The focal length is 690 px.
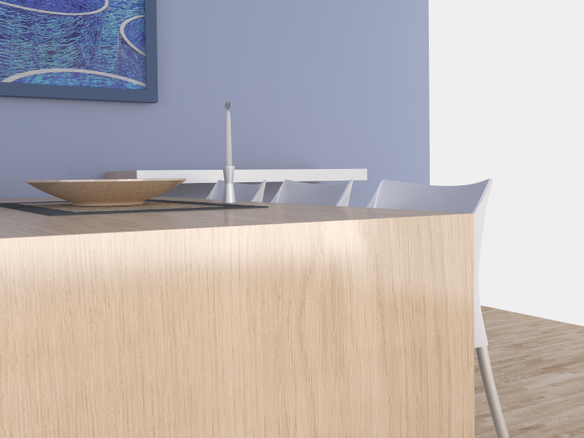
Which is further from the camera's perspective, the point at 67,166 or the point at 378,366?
the point at 67,166

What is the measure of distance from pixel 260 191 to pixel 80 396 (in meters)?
1.75

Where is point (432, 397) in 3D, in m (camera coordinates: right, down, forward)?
(0.30, 0.38, 1.49)

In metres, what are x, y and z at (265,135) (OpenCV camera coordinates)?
(-0.15, -0.48, 3.92)

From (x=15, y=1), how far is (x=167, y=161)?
3.48 feet

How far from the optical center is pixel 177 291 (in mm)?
1168

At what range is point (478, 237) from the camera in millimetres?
1773

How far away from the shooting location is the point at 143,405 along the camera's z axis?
3.76 feet

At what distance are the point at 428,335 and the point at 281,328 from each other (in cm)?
37

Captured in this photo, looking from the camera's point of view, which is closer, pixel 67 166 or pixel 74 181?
pixel 74 181

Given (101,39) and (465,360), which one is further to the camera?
(101,39)

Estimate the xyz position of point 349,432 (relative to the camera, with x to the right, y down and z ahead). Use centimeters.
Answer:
(11, 42, 137)

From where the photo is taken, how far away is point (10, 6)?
3.10 meters

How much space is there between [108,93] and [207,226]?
7.78 ft

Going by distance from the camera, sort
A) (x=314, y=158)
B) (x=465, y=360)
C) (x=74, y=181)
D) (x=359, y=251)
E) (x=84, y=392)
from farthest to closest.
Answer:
1. (x=314, y=158)
2. (x=74, y=181)
3. (x=465, y=360)
4. (x=359, y=251)
5. (x=84, y=392)

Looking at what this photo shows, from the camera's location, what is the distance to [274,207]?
1.93 metres

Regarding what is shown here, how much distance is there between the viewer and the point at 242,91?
151 inches

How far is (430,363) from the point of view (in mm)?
1481

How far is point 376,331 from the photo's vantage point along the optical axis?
1.40 m

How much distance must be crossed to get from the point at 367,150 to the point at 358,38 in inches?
27.3

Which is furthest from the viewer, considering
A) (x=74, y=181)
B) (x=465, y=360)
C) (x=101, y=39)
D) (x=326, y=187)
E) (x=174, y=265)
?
(x=101, y=39)

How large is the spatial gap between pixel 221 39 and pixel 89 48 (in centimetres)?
76

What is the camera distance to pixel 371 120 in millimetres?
4318
